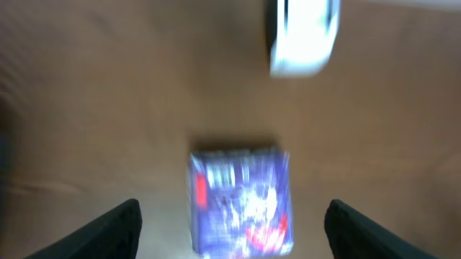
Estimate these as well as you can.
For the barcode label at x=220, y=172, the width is 3.4 cm.
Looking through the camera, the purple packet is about 29.0 cm away.
